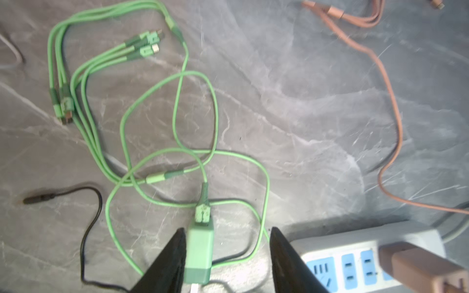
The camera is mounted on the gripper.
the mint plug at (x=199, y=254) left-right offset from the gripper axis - left 0.03 m
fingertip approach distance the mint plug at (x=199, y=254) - 0.03 m
